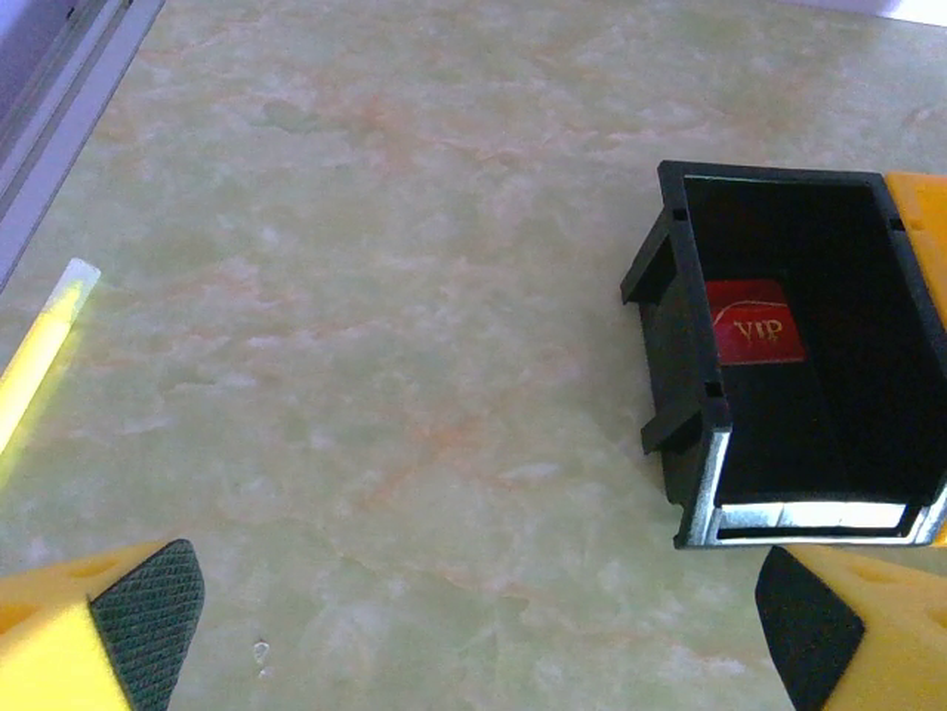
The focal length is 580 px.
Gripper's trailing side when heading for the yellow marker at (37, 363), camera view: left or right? Right
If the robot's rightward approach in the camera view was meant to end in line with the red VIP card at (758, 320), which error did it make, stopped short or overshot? Stopped short
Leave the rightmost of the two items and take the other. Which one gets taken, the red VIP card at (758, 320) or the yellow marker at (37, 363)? The yellow marker
